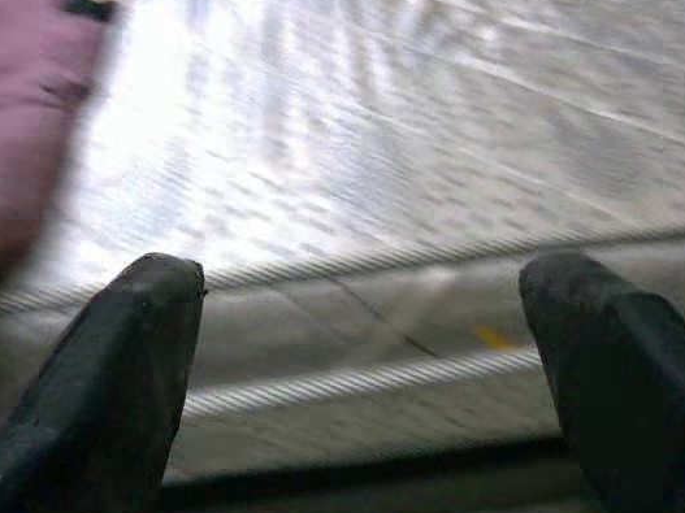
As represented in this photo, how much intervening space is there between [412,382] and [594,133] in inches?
8.57

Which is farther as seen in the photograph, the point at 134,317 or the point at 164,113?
the point at 164,113

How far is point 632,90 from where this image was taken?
0.405m

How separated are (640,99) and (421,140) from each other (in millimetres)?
177

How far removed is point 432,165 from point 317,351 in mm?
144

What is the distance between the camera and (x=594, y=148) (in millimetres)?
361

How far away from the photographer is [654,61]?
1.415 feet

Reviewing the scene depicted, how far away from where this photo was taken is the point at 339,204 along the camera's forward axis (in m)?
0.327

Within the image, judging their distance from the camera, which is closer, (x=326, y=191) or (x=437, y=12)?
(x=326, y=191)

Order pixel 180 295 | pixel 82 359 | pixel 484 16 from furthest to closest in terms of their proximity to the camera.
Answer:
pixel 484 16, pixel 180 295, pixel 82 359

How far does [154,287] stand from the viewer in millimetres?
78

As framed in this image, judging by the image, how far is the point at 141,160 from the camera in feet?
1.163

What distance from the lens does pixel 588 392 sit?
0.272ft

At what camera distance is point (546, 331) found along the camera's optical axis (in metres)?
0.097

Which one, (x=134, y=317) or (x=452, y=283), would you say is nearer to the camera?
(x=134, y=317)

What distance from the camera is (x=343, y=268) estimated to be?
0.964 feet

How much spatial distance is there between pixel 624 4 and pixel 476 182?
0.310 metres

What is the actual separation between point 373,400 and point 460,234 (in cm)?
12.0

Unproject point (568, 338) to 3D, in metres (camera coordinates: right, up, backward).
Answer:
(0.037, -0.013, -0.088)

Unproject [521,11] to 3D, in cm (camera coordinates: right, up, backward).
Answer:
(16.9, 23.1, -49.0)

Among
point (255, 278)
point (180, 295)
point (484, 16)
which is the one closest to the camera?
point (180, 295)

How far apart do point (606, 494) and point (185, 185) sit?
1.001ft

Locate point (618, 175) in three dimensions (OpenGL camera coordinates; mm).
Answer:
(178, 52, -343)
